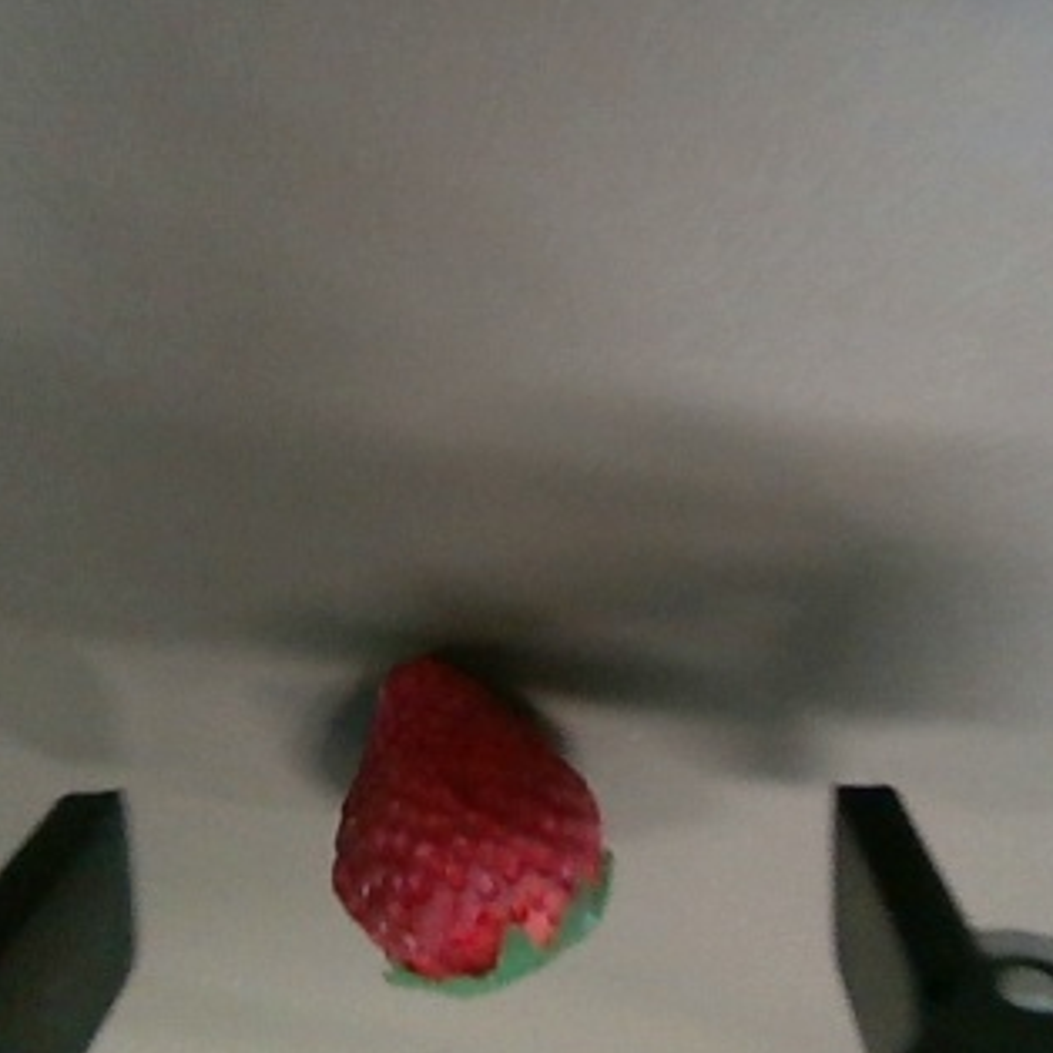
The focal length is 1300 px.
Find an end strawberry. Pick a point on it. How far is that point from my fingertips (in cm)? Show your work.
Where the fingertips would meet: at (483, 819), depth ≈ 16.4 cm
End strawberry: at (467, 829), depth ≈ 14.7 cm
Ahead = object depth - fingertip depth = 14.7 - 16.4 = -1.7 cm
Right of the fingertips ≈ -0.1 cm
Down from the fingertips ≈ -0.5 cm
Total distance = √(ahead² + right² + down²) = √((-1.7)² + (-0.1)² + (-0.5)²) = 1.8 cm
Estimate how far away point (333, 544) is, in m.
0.153
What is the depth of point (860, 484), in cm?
14.5
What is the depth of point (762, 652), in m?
0.160
